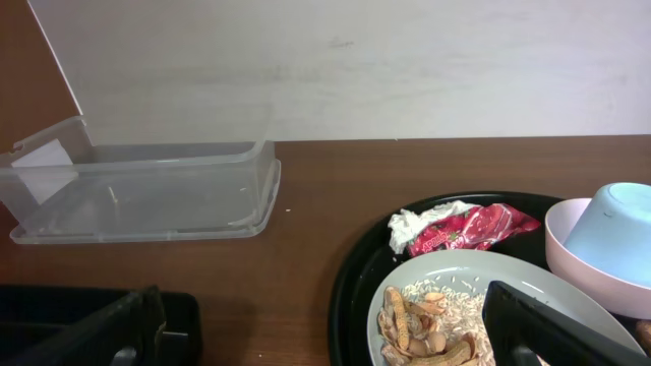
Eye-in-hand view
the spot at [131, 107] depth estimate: 62.0 cm.
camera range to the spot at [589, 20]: 49.0 cm.
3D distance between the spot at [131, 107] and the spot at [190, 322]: 51.3 cm.
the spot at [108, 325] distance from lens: 7.2 cm.
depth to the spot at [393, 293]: 27.8 cm.
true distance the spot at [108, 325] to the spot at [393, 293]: 23.9 cm.
